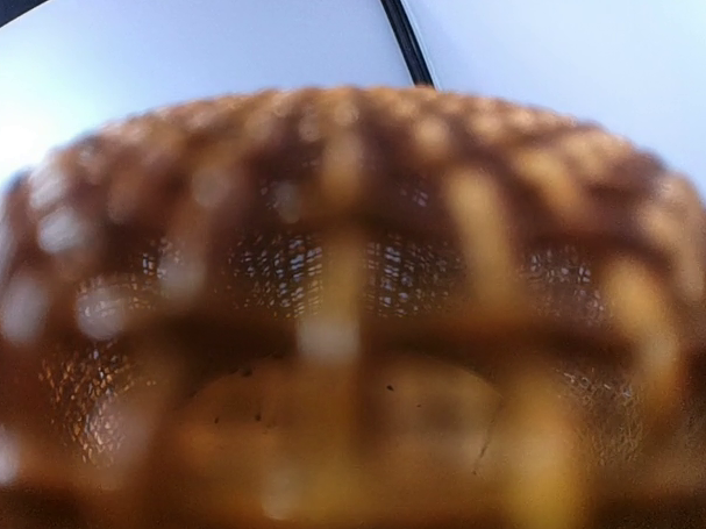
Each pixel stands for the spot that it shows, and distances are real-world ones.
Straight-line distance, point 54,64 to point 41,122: 109 mm.
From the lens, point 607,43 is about 385 mm away.
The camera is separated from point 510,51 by 542 mm.
